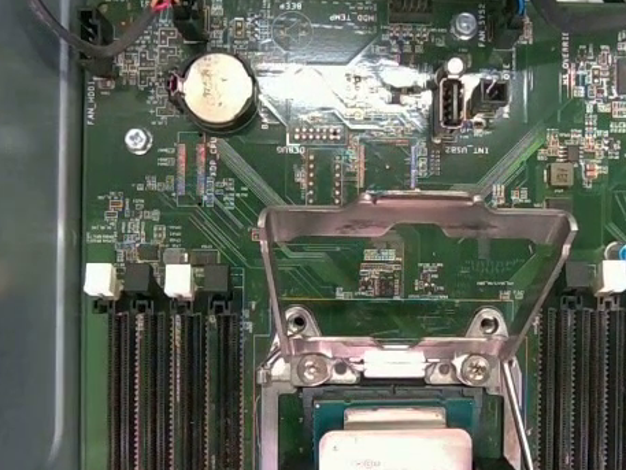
<question>Compared with the coin battery at 218,88, does the socket have more room between it and the photo's top edge?</question>
<answer>yes</answer>
<question>If the coin battery at 218,88 were dragged vertically to the bottom of the photo, would the bottom-right quarter contain it?</question>
<answer>no</answer>
